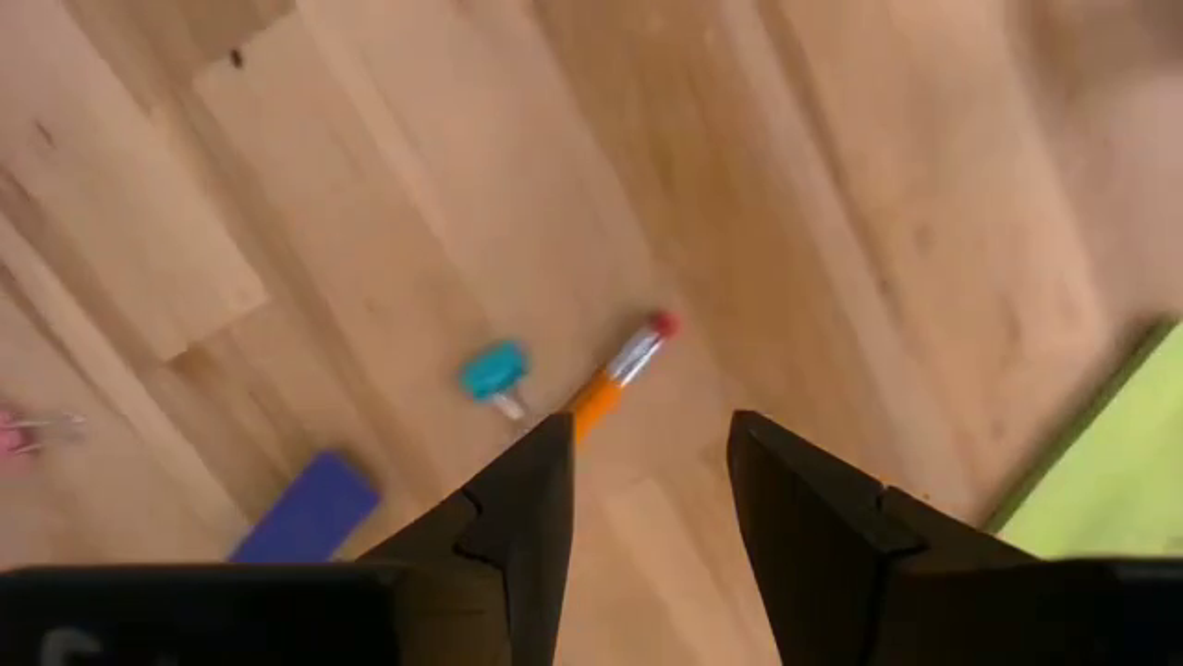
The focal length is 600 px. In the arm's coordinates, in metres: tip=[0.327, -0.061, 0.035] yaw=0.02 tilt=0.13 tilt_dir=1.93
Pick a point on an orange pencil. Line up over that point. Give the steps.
Orange pencil: pixel (629, 361)
Where the gripper would land: (653, 368)
Gap right in the image ≈ -0.006 m
Gap up in the image ≈ 0.002 m
Image right, in the arm's axes = (cos(yaw), sin(yaw)) = (cos(0.02), sin(0.02)) = (1.000, 0.020)
Image up, in the arm's axes = (-sin(yaw), cos(yaw)) = (-0.020, 1.000)
Move = gap right × image right + gap up × image up = -0.006 × (1.000, 0.020) + 0.002 × (-0.020, 1.000) = (-0.006, 0.002) m
Goal = tip + move = (0.327, -0.061) + (-0.006, 0.002) = (0.321, -0.059) m
Distance to move = √((-0.006)² + 0.002²) = 0.006 m
Lined up to begin with (within 0.02 m)? 0.006 < 0.02, so yes
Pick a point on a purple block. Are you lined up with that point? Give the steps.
Purple block: pixel (304, 509)
Where the gripper would land: (653, 368)
Gap right in the image ≈ -0.090 m
Gap up in the image ≈ -0.036 m
Image right, in the arm's axes = (cos(yaw), sin(yaw)) = (cos(0.02), sin(0.02)) = (1.000, 0.020)
Image up, in the arm's axes = (-sin(yaw), cos(yaw)) = (-0.020, 1.000)
Move = gap right × image right + gap up × image up = -0.090 × (1.000, 0.020) + (-0.036) × (-0.020, 1.000) = (-0.089, -0.038) m
Goal = tip + move = (0.327, -0.061) + (-0.089, -0.038) = (0.238, -0.099) m
Distance to move = √((-0.089)² + (-0.038)²) = 0.097 m
Lined up (within 0.02 m)? 0.097 ≥ 0.02, so no
